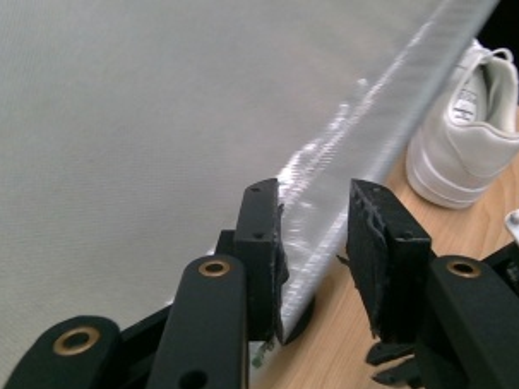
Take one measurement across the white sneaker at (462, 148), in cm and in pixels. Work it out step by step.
Physical size ≈ 15.0 cm
Edges: (430, 201), (513, 67)
Size in pixels = √((513 − 430)² + (201 − 67)²) = 158 px
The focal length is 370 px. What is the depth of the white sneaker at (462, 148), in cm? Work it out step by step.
Distance from the camera = focal length × physical size / size in pixels = 370 × 15.0 / 158 = 35.1 cm
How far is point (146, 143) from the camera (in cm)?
14.2
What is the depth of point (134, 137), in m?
0.142
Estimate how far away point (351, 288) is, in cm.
33.2
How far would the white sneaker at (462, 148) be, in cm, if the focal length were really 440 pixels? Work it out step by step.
Distance from the camera = focal length × physical size / size in pixels = 440 × 15.0 / 158 = 41.8 cm
